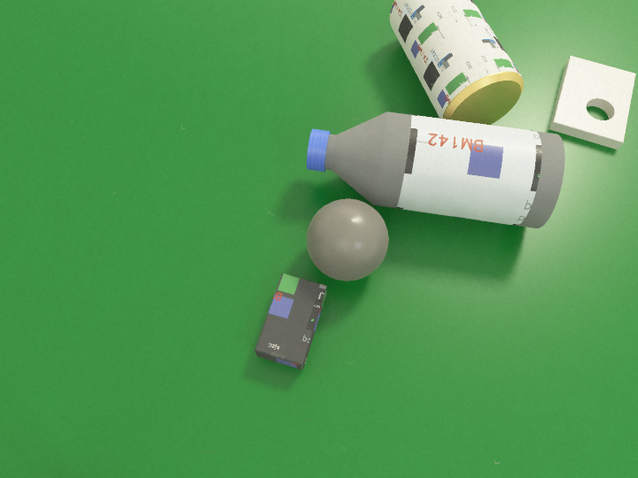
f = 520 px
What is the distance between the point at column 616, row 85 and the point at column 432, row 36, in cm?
17.1 centimeters
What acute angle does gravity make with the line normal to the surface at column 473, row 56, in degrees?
13 deg
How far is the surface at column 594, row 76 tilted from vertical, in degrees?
90 deg
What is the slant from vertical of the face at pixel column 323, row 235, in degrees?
51 deg
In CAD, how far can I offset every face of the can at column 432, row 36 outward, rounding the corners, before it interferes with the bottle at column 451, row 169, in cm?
1.3 centimeters
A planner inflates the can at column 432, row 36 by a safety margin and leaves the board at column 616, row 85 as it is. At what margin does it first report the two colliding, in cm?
3.8 centimeters
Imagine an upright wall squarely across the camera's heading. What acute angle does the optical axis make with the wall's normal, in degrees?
65 deg
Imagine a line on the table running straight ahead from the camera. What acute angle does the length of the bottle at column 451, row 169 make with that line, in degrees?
80 deg
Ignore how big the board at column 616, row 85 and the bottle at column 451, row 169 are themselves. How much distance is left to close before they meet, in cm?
4.9 centimeters
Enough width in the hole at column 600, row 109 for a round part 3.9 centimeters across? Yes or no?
no
